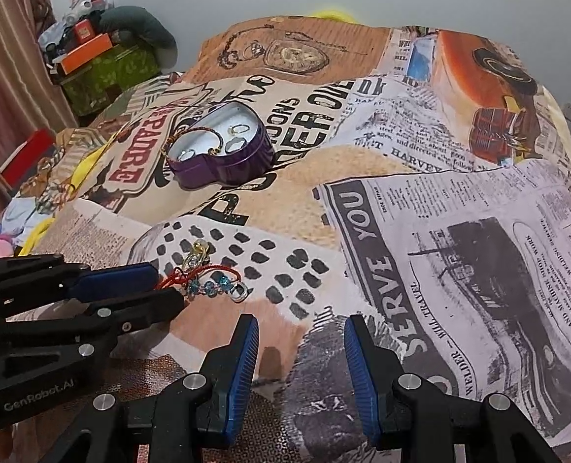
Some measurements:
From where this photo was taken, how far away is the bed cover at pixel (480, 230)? 20.1cm
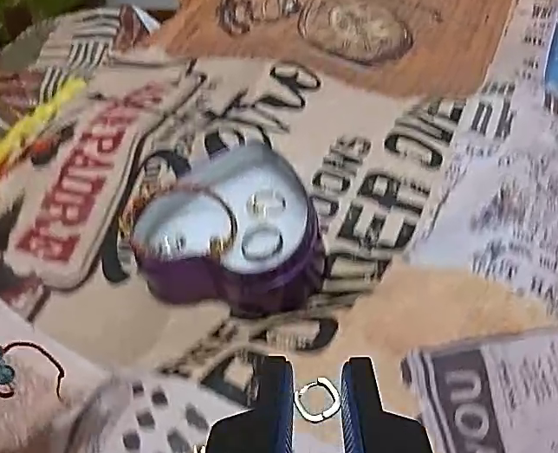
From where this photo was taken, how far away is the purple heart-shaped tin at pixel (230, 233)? 28.3cm
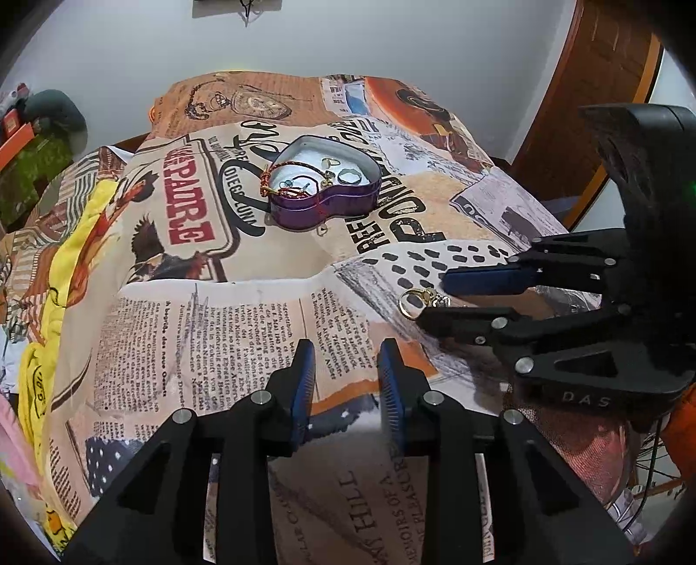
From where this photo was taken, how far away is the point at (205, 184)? 22.6cm
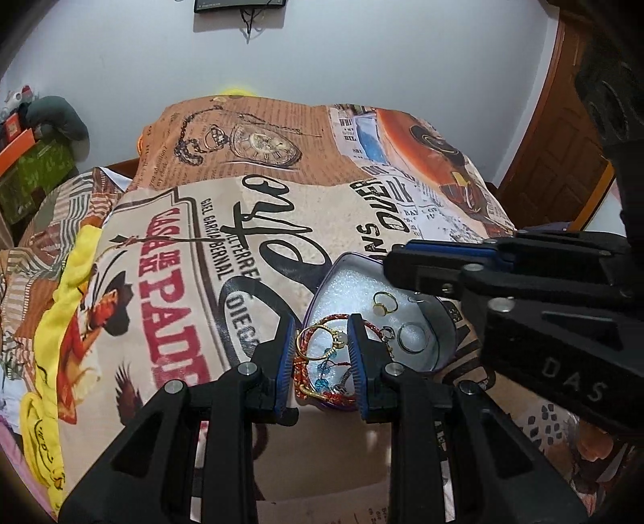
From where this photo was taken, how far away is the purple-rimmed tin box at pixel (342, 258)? 16.6cm
